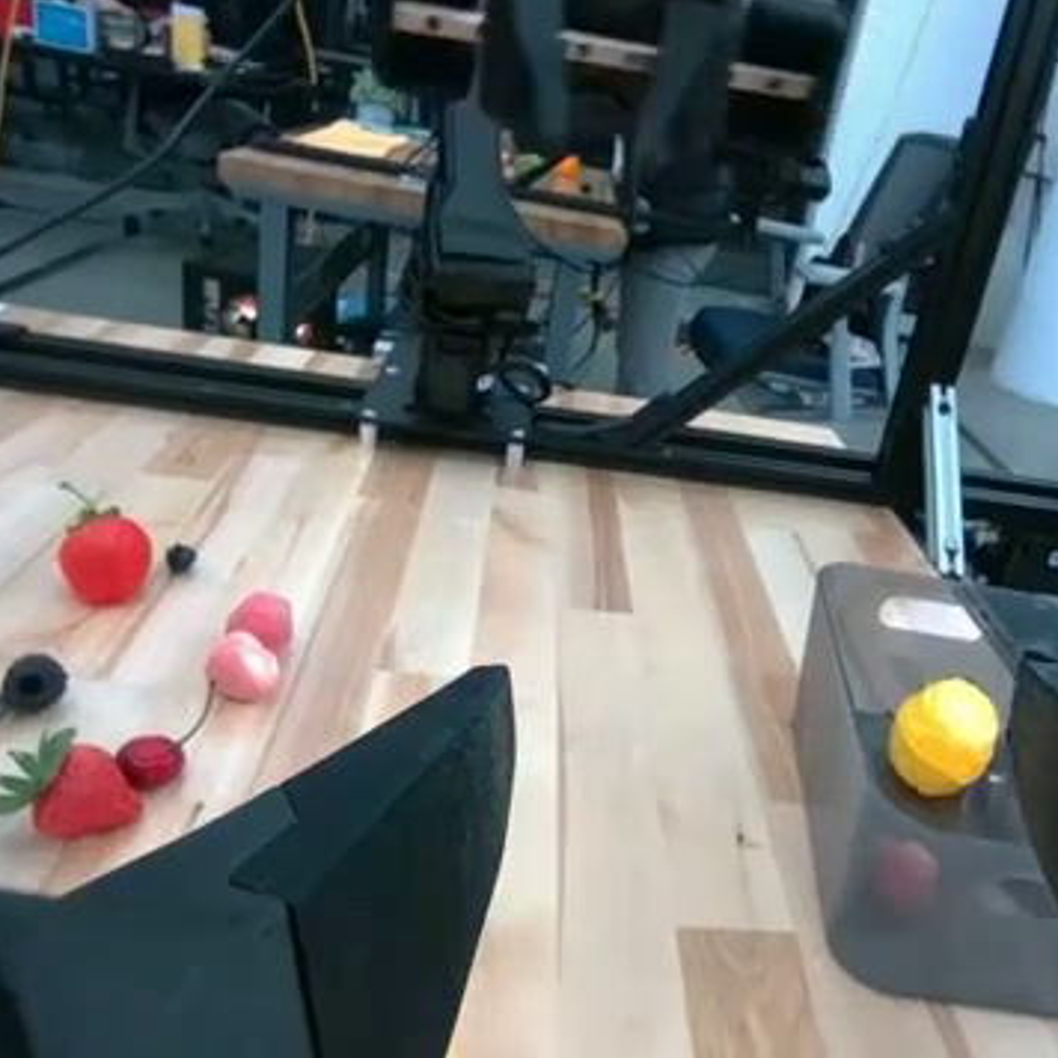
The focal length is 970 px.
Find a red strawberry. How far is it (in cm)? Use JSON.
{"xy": [105, 554], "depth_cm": 46.4}
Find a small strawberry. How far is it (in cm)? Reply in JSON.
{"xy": [72, 789], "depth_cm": 33.2}
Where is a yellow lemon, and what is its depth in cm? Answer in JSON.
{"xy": [943, 735], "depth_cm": 43.6}
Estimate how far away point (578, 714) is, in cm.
46.8
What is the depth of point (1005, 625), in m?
0.496
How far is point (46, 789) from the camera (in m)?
0.332
